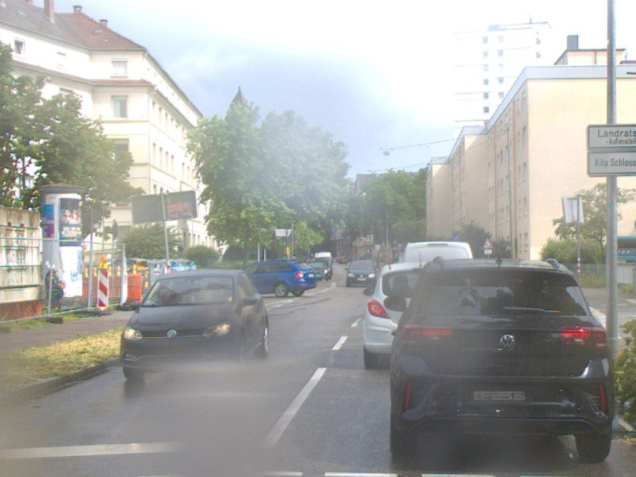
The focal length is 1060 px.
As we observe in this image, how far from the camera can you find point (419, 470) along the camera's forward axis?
7.80 meters

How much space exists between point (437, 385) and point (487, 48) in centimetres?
875

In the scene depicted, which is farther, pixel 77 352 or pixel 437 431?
pixel 77 352

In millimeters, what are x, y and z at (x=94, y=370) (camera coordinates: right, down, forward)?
(-3333, 1894, 16181)

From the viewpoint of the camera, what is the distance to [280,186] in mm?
64998

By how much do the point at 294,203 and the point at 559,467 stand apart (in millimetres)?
60178

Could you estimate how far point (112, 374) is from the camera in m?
14.6

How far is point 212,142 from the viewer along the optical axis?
66.7 meters

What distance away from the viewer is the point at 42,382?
552 inches

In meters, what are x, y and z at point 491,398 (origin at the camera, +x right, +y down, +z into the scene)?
(1.29, 1.13, 7.75)

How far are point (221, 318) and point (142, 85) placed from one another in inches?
2560

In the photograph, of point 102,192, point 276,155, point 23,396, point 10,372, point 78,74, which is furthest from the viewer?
point 78,74

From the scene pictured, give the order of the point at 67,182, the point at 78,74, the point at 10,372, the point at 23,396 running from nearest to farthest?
the point at 23,396 < the point at 10,372 < the point at 67,182 < the point at 78,74

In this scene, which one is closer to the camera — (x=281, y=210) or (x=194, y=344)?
(x=194, y=344)

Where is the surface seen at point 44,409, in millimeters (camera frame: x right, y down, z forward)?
(-3146, 1882, 12496)

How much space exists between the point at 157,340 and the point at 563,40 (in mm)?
7178

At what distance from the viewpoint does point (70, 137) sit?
41639 millimetres

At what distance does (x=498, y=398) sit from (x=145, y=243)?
57.3 meters

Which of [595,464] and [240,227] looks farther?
[240,227]

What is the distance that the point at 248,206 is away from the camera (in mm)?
64605

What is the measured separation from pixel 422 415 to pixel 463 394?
0.34 metres

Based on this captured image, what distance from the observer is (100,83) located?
259ft

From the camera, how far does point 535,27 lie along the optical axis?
611 inches
